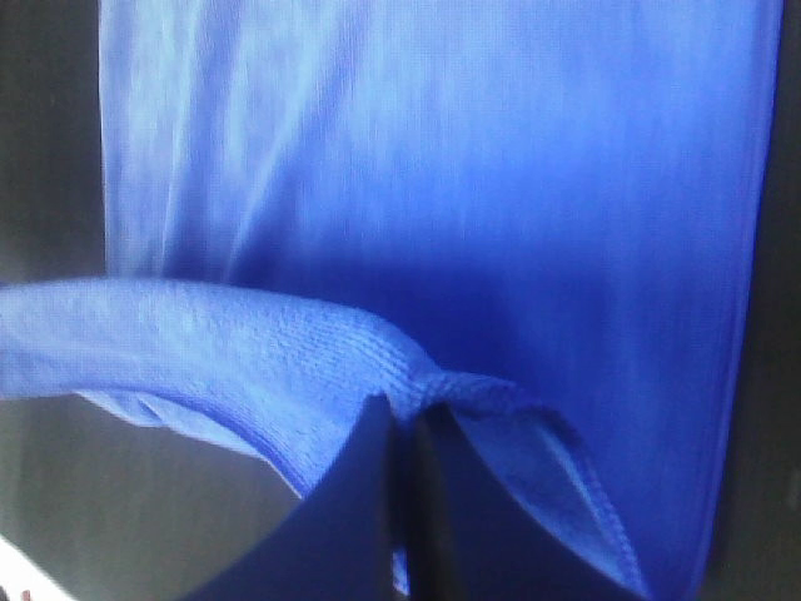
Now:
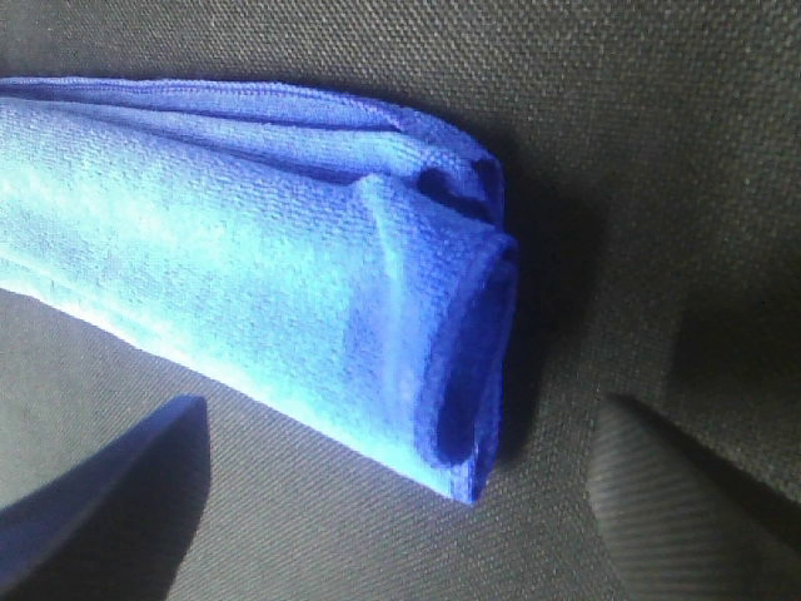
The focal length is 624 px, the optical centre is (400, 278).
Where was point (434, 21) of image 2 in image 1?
out of view
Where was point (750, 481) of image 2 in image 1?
on the gripper
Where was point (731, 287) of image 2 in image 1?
out of view
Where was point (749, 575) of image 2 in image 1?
on the gripper
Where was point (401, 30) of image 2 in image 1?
out of view
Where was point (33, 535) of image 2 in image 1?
on the gripper
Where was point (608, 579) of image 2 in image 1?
out of view
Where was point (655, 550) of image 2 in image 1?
on the gripper
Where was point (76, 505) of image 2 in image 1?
on the gripper
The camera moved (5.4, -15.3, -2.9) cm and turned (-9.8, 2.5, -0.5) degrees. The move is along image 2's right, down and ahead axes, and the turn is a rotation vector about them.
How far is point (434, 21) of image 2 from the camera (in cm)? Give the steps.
In image 1: out of view, so can't triangulate
Estimated depth ≈ 13.9 cm
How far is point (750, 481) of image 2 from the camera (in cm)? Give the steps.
In image 1: it moves with the camera, so can't triangulate
Estimated depth ≈ 8.7 cm
